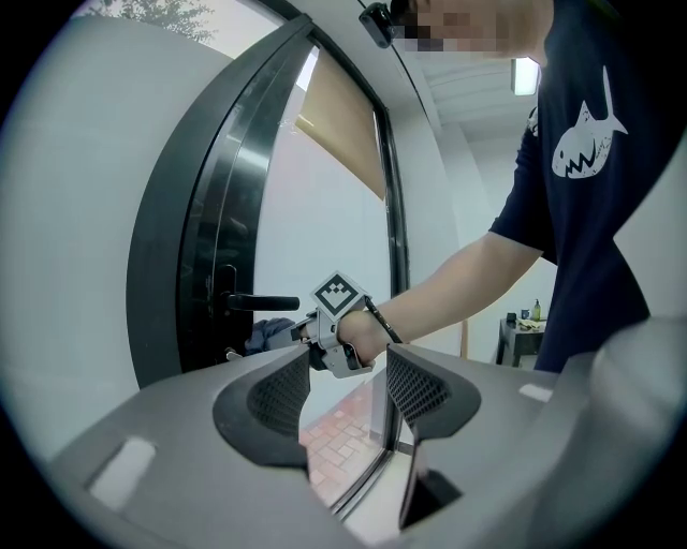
Is a handle in the frame? -> yes
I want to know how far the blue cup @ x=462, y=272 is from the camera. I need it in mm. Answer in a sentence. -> The camera can't see the blue cup from here.
